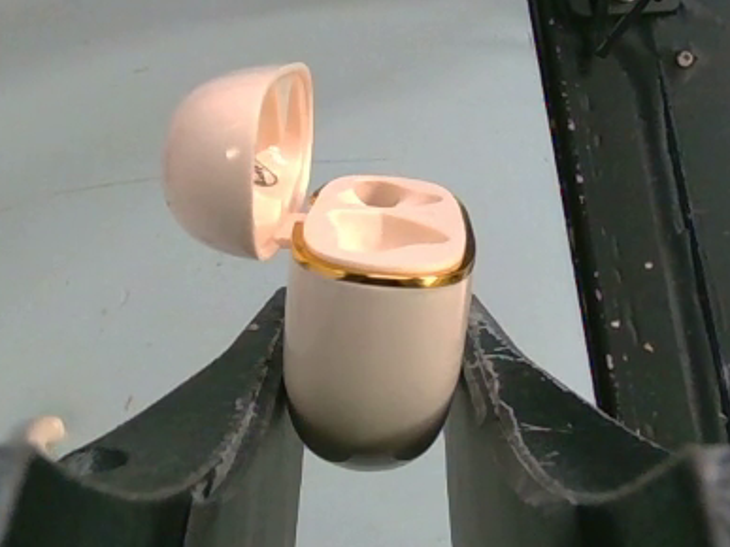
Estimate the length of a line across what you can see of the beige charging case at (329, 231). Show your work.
Real span: about 4.9 cm
Endpoints: (237, 73), (440, 422)
Span in the image = sqrt((440 - 237)^2 + (422 - 73)^2) = 404 px
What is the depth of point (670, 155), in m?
0.467
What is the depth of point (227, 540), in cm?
6.9
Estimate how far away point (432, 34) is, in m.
0.486
